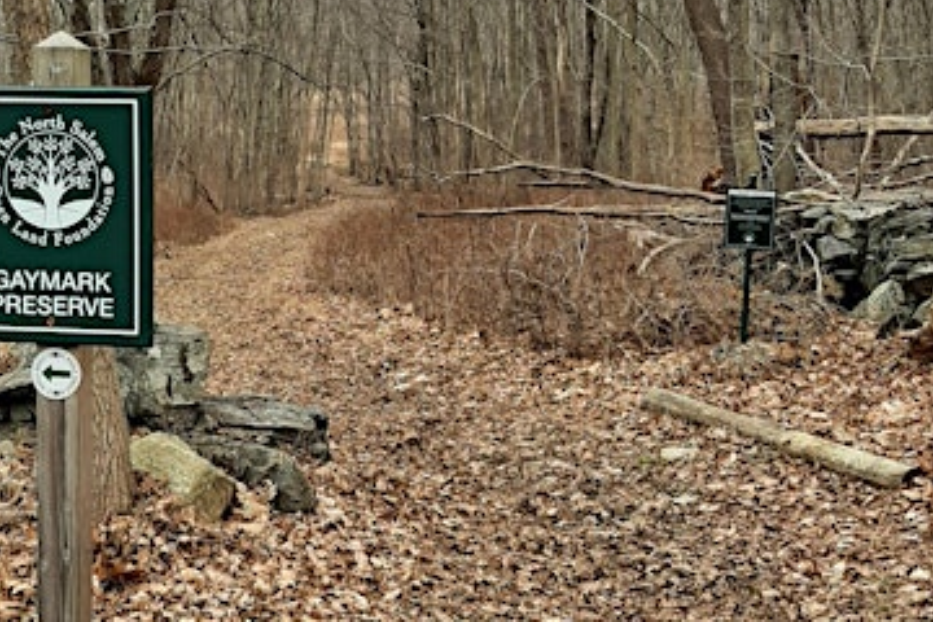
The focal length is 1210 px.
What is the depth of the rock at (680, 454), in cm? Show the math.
Edge pixels: (658, 454), (696, 454)
True size ≈ 26.6 cm
Size in pixels = 696 - 658 = 38 px
Distance = focal length * true size / size in pixels = 1210 * 26.6 / 38 = 847.0 cm
